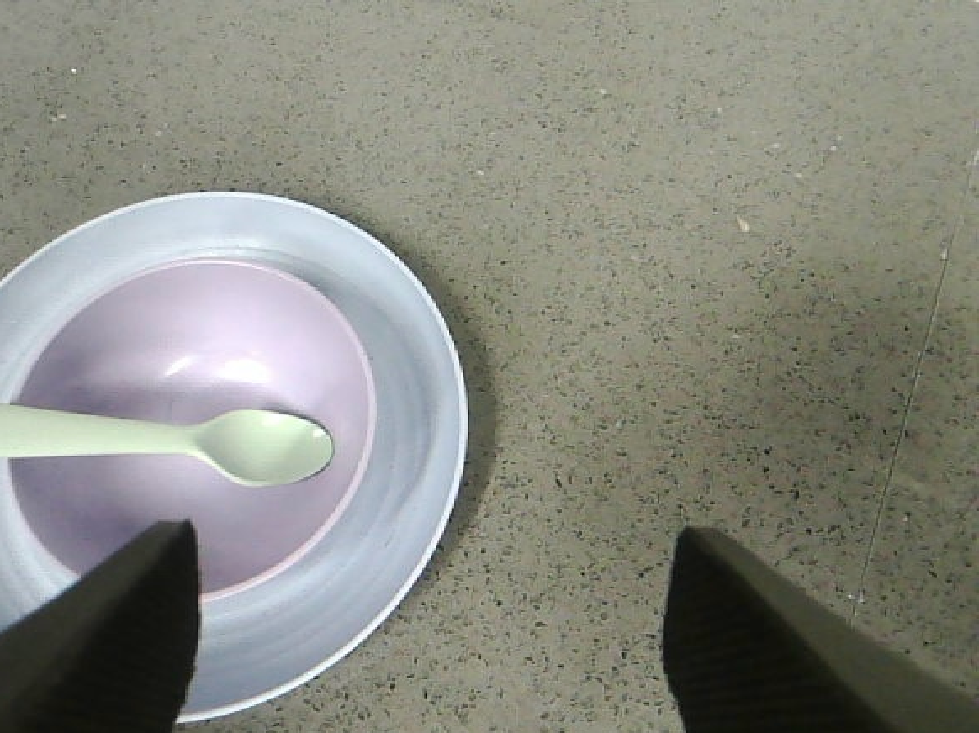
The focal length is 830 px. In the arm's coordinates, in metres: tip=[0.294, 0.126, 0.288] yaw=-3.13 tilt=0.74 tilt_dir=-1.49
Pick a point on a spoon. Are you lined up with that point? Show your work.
Spoon: at (259, 446)
Spot straight below the gripper: (463, 653)
Error right in the image ≈ -0.081 m
Error up in the image ≈ 0.077 m
Image right, in the arm's axes = (cos(yaw), sin(yaw)) = (cos(-3.13), sin(-3.13)) = (-1.000, -0.012)
Image up, in the arm's axes = (-sin(yaw), cos(yaw)) = (0.012, -1.000)
Move = error right × image right + error up × image up = -0.081 × (-1.000, -0.012) + 0.077 × (0.012, -1.000) = (0.082, -0.076) m
Goal = tip + move = (0.294, 0.126) + (0.082, -0.076) = (0.376, 0.050) m
Distance to move = √(0.082² + (-0.076)²) = 0.112 m
Lined up (within 0.02 m)? 0.112 ≥ 0.02, so no
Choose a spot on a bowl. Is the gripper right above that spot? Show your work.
Bowl: at (281, 617)
Spot straight below the gripper: (463, 653)
Error right in the image ≈ -0.068 m
Error up in the image ≈ 0.012 m
Image right, in the arm's axes = (cos(yaw), sin(yaw)) = (cos(-3.13), sin(-3.13)) = (-1.000, -0.012)
Image up, in the arm's axes = (-sin(yaw), cos(yaw)) = (0.012, -1.000)
Move = error right × image right + error up × image up = -0.068 × (-1.000, -0.012) + 0.012 × (0.012, -1.000) = (0.068, -0.011) m
Goal = tip + move = (0.294, 0.126) + (0.068, -0.011) = (0.362, 0.115) m
Distance to move = √(0.068² + (-0.011)²) = 0.069 m
Lined up (within 0.02 m)? 0.069 ≥ 0.02, so no
